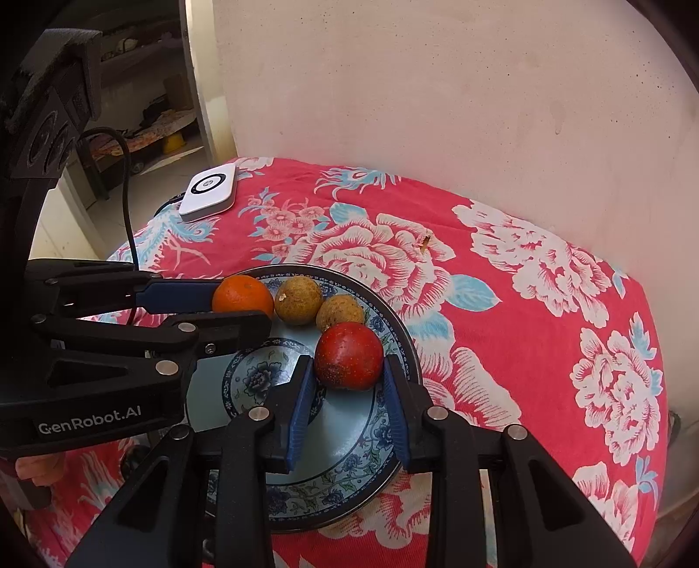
| camera distance difference the surface at (x=509, y=223) vs the surface at (x=331, y=434) | 10 centimeters |
| camera-nearest of the surface at (x=489, y=130) and the surface at (x=371, y=151) | the surface at (x=489, y=130) |
| the surface at (x=511, y=292) ↔ the surface at (x=371, y=151) distance | 19 centimeters |
| d(the surface at (x=331, y=434), the surface at (x=204, y=266)) | 16 centimeters |
